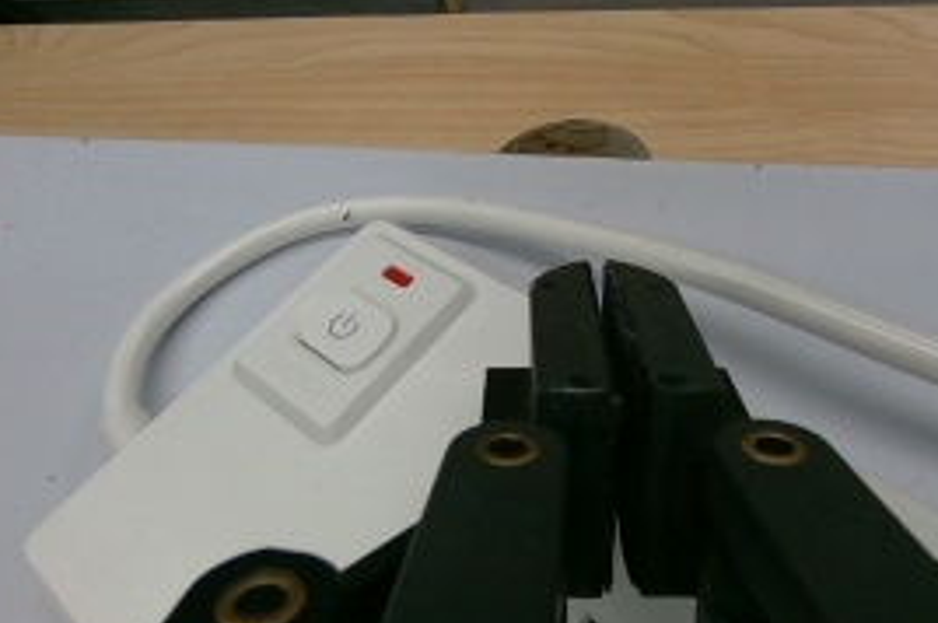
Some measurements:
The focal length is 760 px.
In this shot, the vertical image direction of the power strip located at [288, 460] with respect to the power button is down.
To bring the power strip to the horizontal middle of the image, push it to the right.
